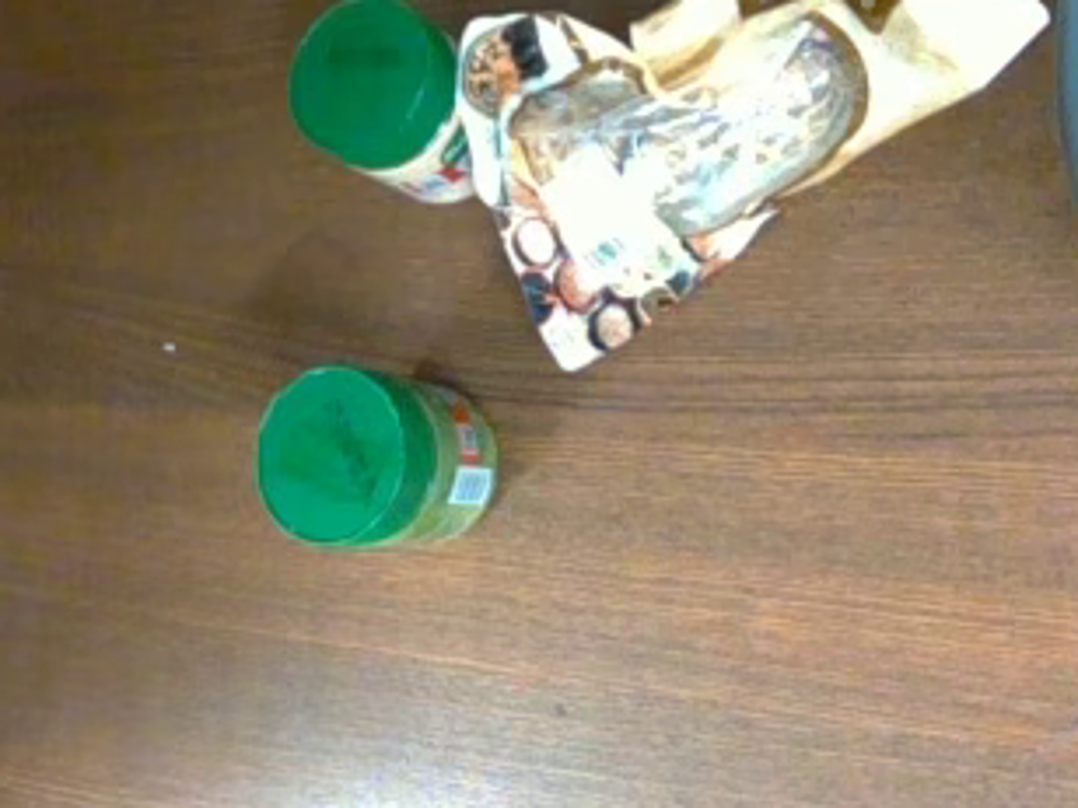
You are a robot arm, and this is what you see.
The longest visible dimension of the green-lidded jar @ (376, 452) is 9.3 cm.
In camera coordinates, the green-lidded jar @ (376, 452) has a depth of 41.0 cm.
The green-lidded jar @ (376, 452) has a width of 6.1 cm.
